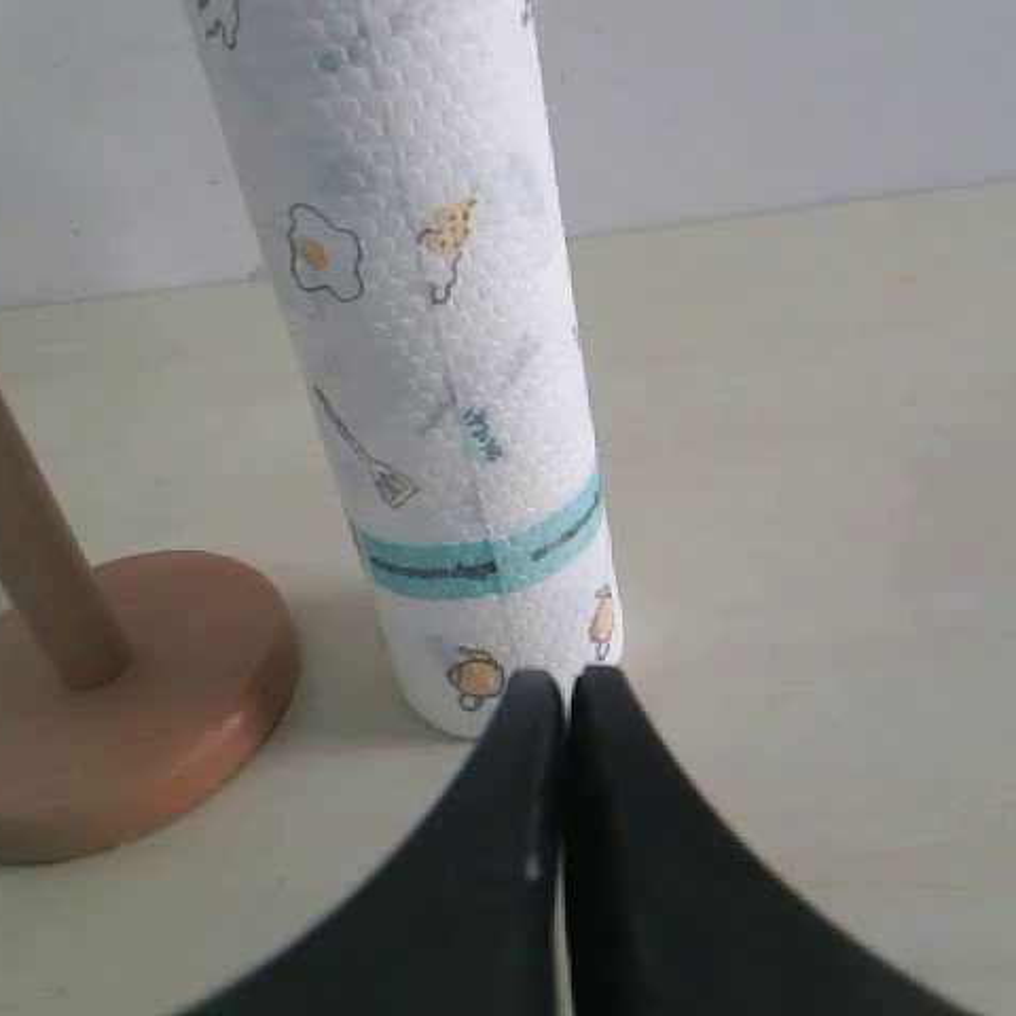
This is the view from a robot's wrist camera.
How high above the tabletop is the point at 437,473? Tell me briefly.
Its height is 4.2 inches.
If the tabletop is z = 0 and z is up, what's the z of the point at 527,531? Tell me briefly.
Its height is 3.2 inches.
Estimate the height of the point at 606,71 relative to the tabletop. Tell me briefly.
It's 4.1 inches up.
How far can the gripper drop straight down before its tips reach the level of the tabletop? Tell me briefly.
The tips are 6.8 inches up.
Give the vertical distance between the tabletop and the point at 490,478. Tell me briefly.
Its height is 4.0 inches.
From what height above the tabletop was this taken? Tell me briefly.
It's 10.4 inches up.
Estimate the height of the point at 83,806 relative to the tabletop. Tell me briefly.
It's 0.8 inches up.
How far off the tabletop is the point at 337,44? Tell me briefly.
Its height is 8.6 inches.
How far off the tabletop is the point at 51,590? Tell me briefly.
It's 2.7 inches up.
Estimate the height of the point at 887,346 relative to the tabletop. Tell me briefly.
Its height is 0.0 inches.
